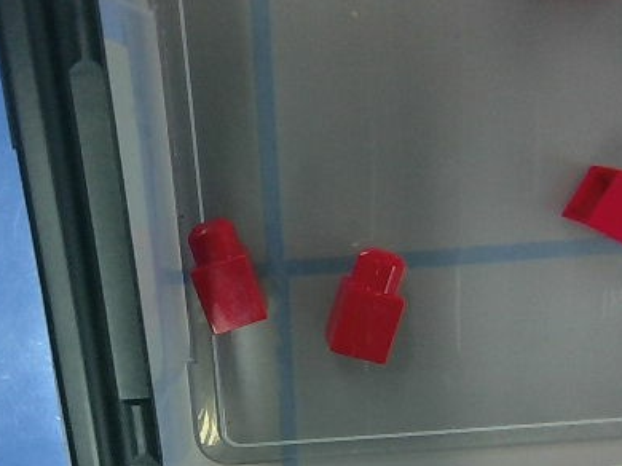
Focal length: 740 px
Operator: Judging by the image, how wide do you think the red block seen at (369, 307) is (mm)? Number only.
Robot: 35
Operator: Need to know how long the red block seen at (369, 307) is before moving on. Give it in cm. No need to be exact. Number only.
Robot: 6
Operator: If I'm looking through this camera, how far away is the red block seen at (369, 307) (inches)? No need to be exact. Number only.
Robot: 15
